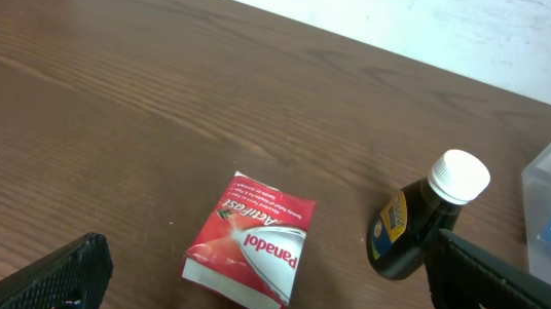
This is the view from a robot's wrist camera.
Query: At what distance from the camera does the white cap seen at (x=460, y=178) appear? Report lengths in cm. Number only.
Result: 20.3
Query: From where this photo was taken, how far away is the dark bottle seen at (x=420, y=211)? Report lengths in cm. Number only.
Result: 22.3
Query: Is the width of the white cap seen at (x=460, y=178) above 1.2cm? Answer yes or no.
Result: yes
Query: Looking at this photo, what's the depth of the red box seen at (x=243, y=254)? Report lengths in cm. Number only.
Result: 21.7
